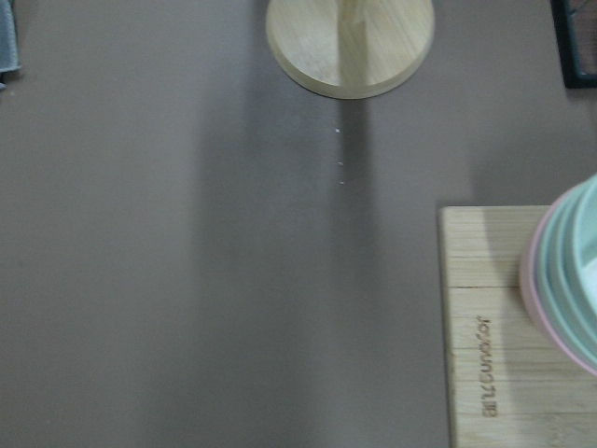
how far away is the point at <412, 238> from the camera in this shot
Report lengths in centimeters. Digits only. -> 34.5
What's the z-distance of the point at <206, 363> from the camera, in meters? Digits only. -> 0.327
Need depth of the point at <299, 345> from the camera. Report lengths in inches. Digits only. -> 13.0
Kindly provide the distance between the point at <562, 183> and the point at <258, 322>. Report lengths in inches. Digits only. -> 10.6
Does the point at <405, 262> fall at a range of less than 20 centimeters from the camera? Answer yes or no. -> No.
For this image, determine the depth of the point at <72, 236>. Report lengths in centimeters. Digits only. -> 35.2
